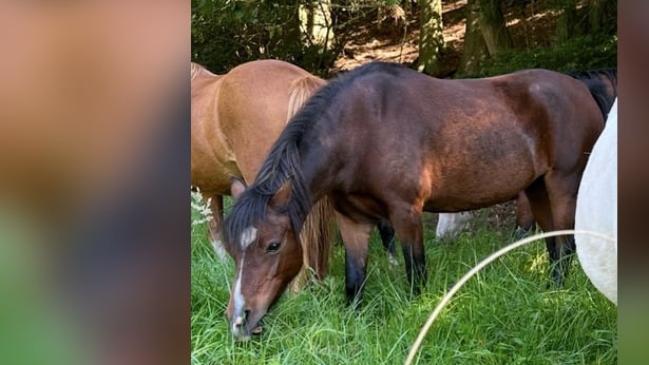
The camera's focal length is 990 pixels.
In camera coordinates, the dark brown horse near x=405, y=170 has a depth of 188.9 in.
